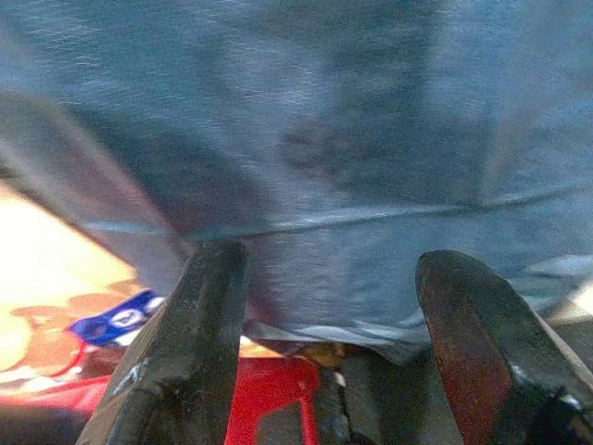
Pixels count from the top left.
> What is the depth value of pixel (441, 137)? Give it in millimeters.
192 mm
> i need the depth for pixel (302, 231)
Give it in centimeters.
24.7 cm
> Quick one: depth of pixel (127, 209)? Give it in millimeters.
231 mm
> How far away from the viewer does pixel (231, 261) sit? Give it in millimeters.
82 mm
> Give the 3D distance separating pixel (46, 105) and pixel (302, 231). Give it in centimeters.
15.1 cm
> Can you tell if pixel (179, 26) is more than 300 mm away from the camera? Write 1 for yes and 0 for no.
0
